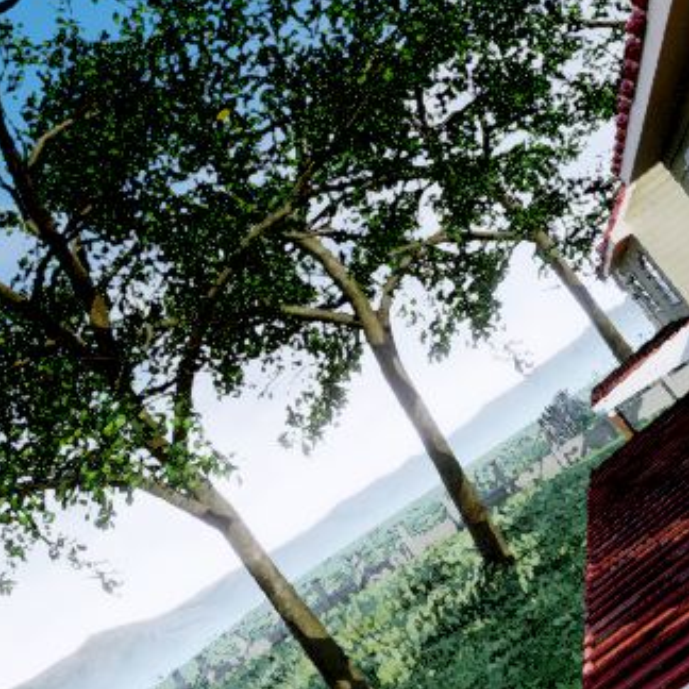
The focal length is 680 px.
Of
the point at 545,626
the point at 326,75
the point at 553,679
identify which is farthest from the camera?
the point at 326,75

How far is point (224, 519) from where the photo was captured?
16.7 meters

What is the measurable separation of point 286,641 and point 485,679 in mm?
27442

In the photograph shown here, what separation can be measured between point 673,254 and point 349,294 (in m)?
11.0

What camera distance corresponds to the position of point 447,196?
34.8m

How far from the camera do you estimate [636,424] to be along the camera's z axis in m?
33.7

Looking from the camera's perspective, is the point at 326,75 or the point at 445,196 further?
the point at 445,196

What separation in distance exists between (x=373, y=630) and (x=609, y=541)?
21.5 meters

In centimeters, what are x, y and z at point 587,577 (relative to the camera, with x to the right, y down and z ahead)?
(169, 162, 458)

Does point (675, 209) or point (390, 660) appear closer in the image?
point (675, 209)

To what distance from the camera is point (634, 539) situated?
456cm

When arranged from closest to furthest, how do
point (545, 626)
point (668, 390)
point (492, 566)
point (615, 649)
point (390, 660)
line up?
point (615, 649)
point (545, 626)
point (390, 660)
point (492, 566)
point (668, 390)

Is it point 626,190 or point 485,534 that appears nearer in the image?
point 626,190

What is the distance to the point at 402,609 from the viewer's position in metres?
25.1

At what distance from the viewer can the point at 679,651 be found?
107 inches

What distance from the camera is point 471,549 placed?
90.4ft

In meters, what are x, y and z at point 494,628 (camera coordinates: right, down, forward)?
(3.79, 7.18, 16.64)

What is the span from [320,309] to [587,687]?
75.7ft

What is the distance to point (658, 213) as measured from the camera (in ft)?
53.5

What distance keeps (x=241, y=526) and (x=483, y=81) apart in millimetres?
34980

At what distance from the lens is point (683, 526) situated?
399cm

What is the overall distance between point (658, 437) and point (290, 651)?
30167 millimetres

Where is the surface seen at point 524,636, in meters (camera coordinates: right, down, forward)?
(3.97, 6.47, 14.53)
